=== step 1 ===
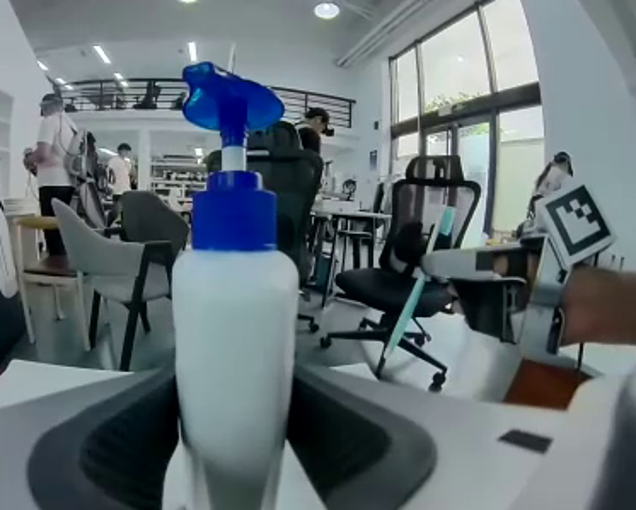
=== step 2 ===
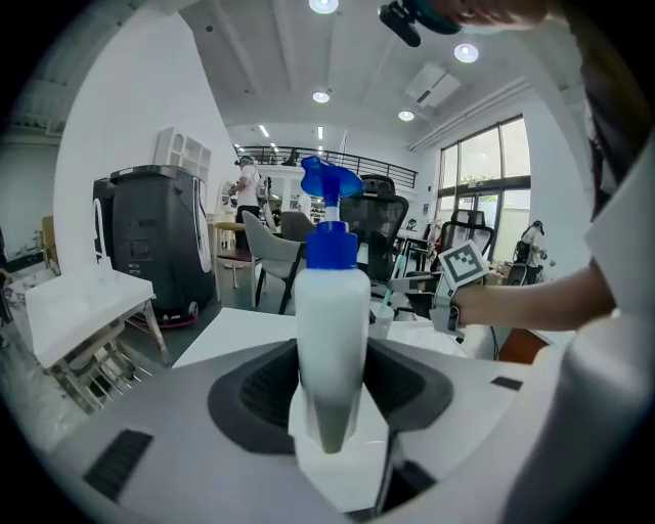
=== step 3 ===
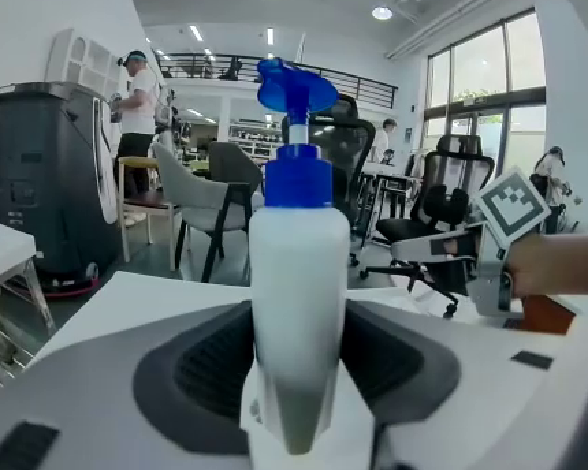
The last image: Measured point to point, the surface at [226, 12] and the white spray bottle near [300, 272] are seven hundred one centimetres apart.
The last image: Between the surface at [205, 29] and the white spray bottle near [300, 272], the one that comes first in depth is the white spray bottle near [300, 272].
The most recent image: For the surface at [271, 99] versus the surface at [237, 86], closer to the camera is the surface at [271, 99].
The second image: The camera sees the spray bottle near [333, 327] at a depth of eight centimetres.
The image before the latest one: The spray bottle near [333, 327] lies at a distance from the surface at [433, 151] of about seven hundred centimetres.
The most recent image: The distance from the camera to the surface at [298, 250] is eight centimetres.
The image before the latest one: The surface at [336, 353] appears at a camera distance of eight centimetres.
